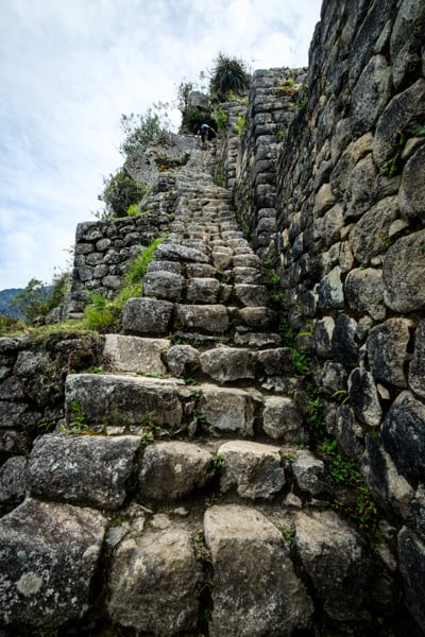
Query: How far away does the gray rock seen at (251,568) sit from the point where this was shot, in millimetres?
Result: 1019 millimetres
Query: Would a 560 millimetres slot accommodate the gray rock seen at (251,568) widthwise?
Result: Yes
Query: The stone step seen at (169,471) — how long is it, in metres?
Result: 1.141 metres
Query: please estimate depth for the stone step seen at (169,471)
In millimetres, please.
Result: 1194 millimetres
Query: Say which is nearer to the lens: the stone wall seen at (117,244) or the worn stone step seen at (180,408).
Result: The worn stone step
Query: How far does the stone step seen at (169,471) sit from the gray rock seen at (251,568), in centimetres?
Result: 37.5 centimetres
